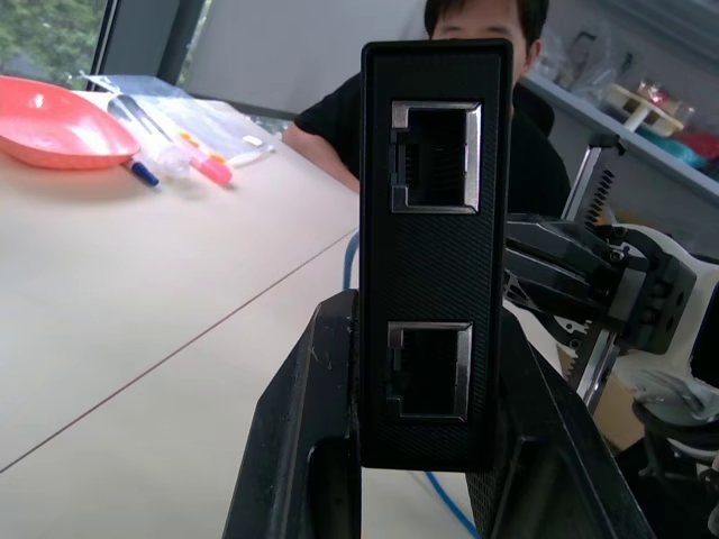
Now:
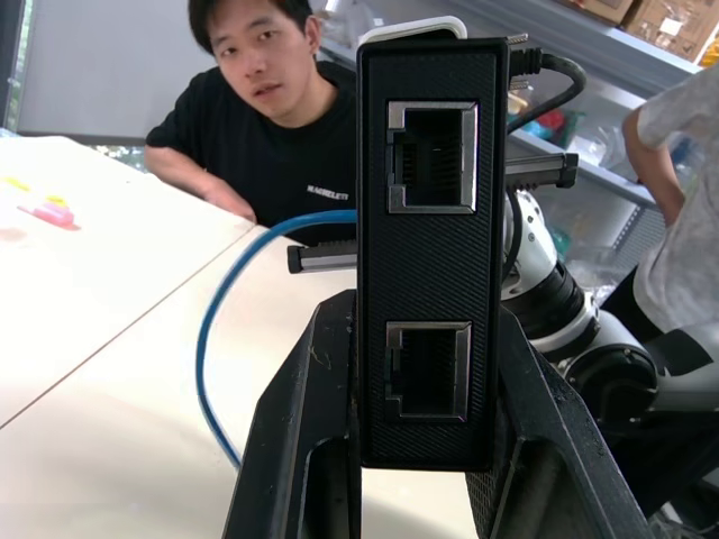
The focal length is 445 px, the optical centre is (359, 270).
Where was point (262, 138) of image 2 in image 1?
hidden
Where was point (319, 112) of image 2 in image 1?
hidden
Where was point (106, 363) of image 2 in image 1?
[248, 318]
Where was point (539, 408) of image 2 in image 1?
on the gripper
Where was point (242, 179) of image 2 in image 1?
hidden
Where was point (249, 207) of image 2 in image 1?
hidden
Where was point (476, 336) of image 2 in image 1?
on the gripper
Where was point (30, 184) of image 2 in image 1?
[198, 142]
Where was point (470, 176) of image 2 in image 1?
moved
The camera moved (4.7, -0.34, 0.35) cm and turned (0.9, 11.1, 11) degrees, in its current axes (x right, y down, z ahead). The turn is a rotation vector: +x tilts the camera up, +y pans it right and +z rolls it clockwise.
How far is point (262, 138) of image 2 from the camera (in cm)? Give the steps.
In image 1: hidden, so can't triangulate
Depth ~ 79.5 cm
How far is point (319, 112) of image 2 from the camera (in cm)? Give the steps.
In image 1: hidden, so can't triangulate
Depth ~ 77.1 cm
